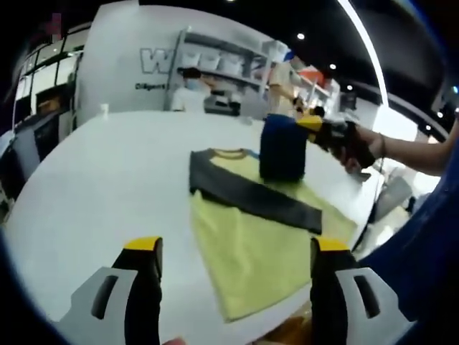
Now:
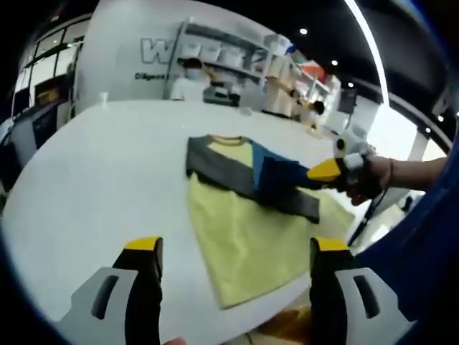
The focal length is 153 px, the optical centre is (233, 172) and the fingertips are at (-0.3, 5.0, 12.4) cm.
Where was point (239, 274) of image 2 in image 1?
[244, 288]
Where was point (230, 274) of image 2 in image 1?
[235, 289]
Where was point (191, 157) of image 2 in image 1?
[194, 173]
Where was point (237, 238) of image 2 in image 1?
[241, 254]
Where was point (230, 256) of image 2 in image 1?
[234, 271]
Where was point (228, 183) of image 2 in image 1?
[231, 199]
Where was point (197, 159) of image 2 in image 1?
[200, 176]
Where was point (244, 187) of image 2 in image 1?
[248, 203]
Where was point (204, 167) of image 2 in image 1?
[208, 184]
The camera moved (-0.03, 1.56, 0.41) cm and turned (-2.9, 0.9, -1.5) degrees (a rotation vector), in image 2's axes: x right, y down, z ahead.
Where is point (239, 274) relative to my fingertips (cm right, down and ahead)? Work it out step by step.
In image 1: (244, 288)
Lens distortion: too large to triangulate
Estimated depth ≈ 15.0 cm
Right of the camera ≈ 0.8 cm
Down from the camera ≈ 12.0 cm
Offset = (right, down, depth) − fingertips = (0.8, 12.0, 15.0) − (-0.3, 5.0, 12.4) = (1.1, 7.0, 2.6) cm
Would closing now pinch that exact spot? no
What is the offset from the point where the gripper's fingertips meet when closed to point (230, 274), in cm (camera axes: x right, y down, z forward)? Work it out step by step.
In image 1: (235, 289)
Lens distortion: too large to triangulate
Estimated depth ≈ 14.7 cm
Right of the camera ≈ -0.3 cm
Down from the camera ≈ 11.8 cm
Offset = (right, down, depth) − fingertips = (-0.3, 11.8, 14.7) − (-0.3, 5.0, 12.4) = (0.0, 6.8, 2.3) cm
Would closing now pinch that exact spot? no
